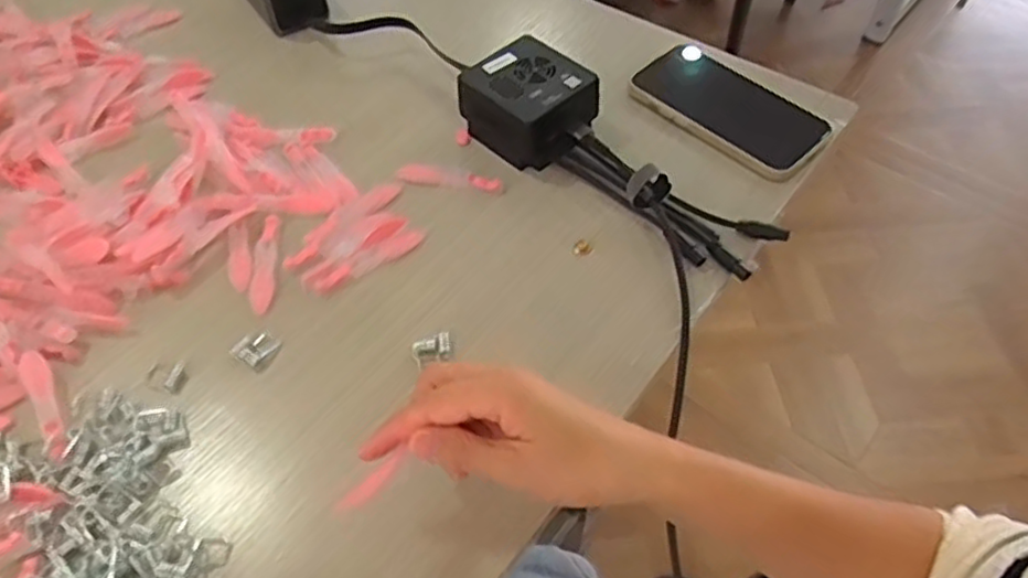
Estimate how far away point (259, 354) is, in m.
0.43
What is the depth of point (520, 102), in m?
0.51
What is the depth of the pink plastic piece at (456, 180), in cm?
52.3
